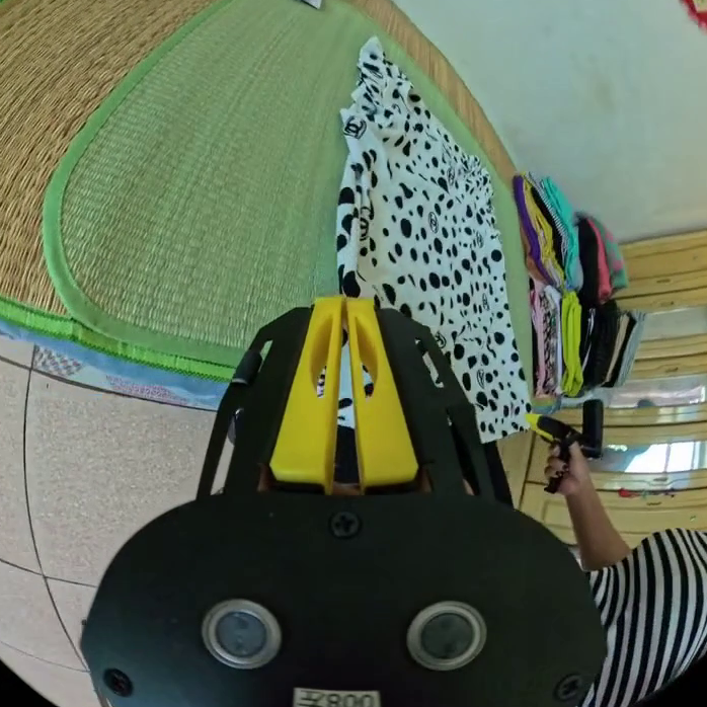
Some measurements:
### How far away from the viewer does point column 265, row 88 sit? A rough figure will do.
That's 229 millimetres.

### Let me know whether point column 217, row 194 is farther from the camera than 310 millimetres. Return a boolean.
false

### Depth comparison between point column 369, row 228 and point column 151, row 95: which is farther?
Point column 369, row 228 is deeper.

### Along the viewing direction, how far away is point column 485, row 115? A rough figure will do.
772 millimetres, roughly.

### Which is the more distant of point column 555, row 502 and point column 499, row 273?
Point column 555, row 502 is farther.

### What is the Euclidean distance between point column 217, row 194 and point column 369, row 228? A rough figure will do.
Estimated: 199 millimetres.

